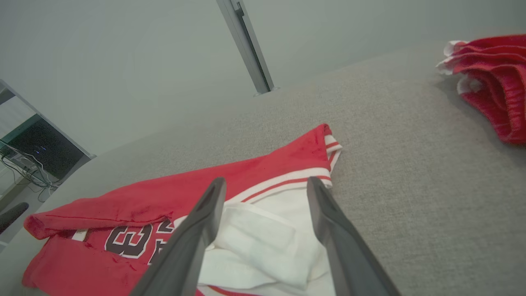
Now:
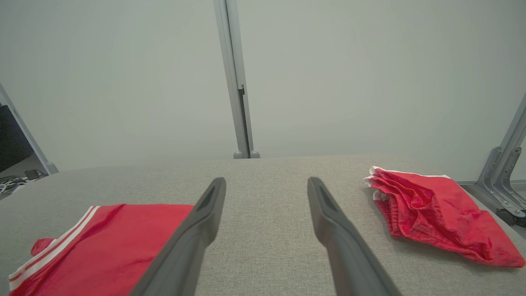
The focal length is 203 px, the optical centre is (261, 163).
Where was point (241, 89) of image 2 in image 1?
[239, 10]
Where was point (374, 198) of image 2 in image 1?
[461, 90]
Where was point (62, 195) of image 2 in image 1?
[86, 181]
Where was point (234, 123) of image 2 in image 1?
[242, 57]
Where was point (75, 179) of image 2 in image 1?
[98, 162]
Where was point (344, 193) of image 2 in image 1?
[405, 96]
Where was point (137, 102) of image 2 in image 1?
[135, 67]
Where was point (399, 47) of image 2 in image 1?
out of view
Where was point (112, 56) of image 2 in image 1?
[90, 21]
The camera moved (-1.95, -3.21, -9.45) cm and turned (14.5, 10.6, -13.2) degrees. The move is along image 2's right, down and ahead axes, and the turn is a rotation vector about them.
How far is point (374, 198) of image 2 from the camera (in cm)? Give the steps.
In image 1: (461, 90)
Lens distortion: too large to triangulate
Depth by eye ≈ 33.0 cm
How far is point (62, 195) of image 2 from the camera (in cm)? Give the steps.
In image 1: (86, 181)
Lens distortion: too large to triangulate
Depth by eye ≈ 44.2 cm
